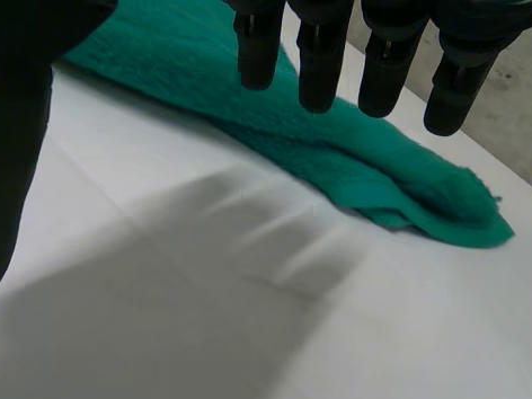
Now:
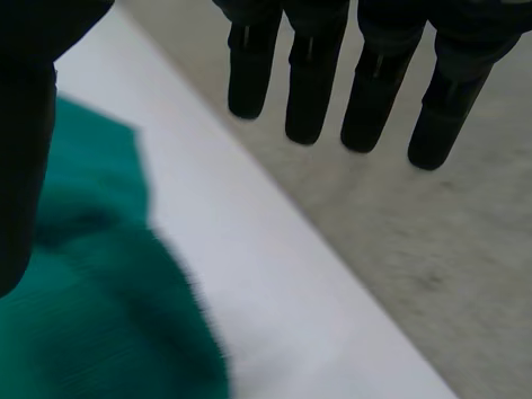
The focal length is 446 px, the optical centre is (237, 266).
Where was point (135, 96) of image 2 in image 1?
out of view
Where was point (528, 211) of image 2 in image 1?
out of view
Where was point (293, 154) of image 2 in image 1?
out of view
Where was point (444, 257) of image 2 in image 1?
[518, 48]
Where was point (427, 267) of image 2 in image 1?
[499, 65]
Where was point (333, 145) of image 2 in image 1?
out of view
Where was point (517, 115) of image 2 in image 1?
out of view
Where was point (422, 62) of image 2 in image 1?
out of view
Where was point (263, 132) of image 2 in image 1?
out of view
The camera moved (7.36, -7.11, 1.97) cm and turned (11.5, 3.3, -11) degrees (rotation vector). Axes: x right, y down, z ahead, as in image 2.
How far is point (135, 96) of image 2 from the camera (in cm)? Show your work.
Match in image 1: out of view, so can't triangulate
Depth ≈ 57.3 cm
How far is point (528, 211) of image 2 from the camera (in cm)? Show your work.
Match in image 1: out of view, so can't triangulate
Depth ≈ 49.5 cm
